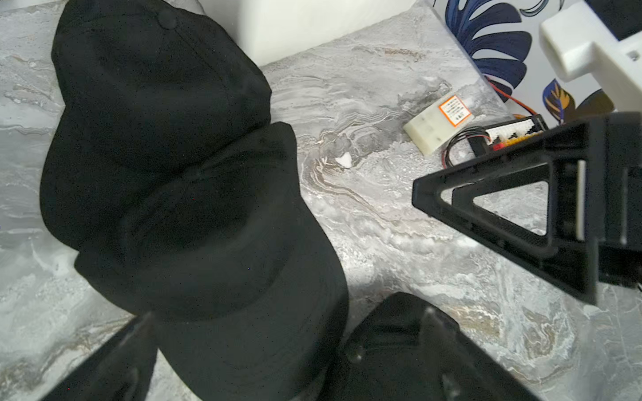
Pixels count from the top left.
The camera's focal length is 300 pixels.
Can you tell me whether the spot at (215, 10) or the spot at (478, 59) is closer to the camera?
spot at (215, 10)
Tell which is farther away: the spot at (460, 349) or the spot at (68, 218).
spot at (68, 218)
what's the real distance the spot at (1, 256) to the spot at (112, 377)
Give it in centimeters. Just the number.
26.5
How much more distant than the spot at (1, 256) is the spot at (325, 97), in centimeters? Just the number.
14.9
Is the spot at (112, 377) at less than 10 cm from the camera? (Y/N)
Y.
